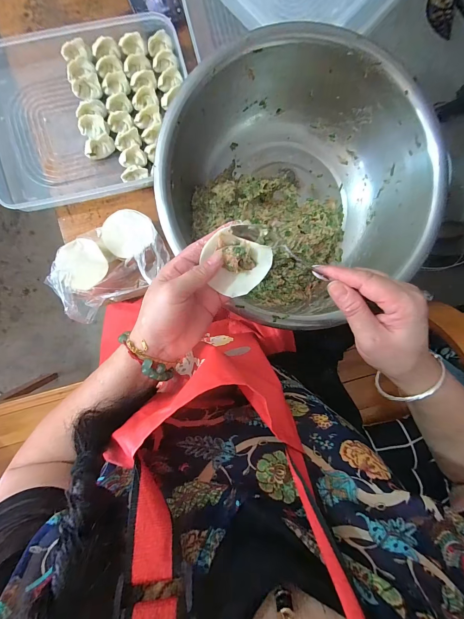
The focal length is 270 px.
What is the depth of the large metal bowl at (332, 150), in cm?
42.2
